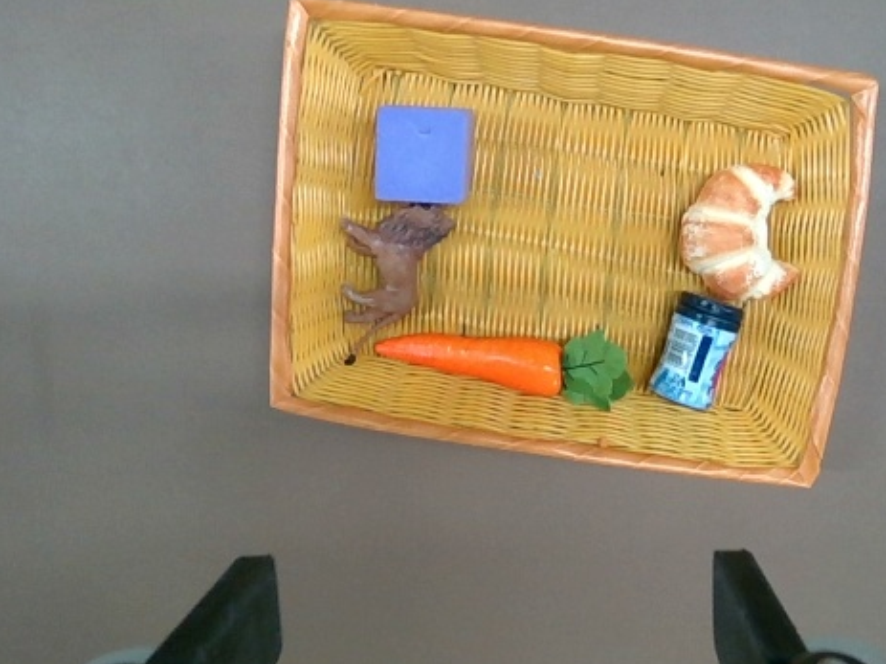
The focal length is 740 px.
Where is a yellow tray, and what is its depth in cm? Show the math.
Location: (293, 213)
Edge pixels: (275, 205), (856, 284)
Size in pixels = √((856 - 275)² + (284 - 205)²) = 586 px
Actual size ≈ 38.9 cm
Distance = focal length · actual size / size in pixels = 740 · 38.9 / 586 = 49.1 cm
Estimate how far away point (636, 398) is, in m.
0.559
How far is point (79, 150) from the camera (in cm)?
55.7
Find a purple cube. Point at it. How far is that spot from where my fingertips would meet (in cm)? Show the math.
Where the fingertips would meet: at (499, 563), depth ≈ 16.4 cm
Purple cube: at (420, 150), depth ≈ 49.0 cm
Ahead = object depth - fingertip depth = 49.0 - 16.4 = 32.6 cm
Right of the fingertips ≈ -7.4 cm
Down from the fingertips ≈ -15.5 cm
Distance = √(ahead² + right² + down²) = √(32.6² + (-7.4)² + (-15.5)²) = 36.8 cm
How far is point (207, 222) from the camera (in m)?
0.563
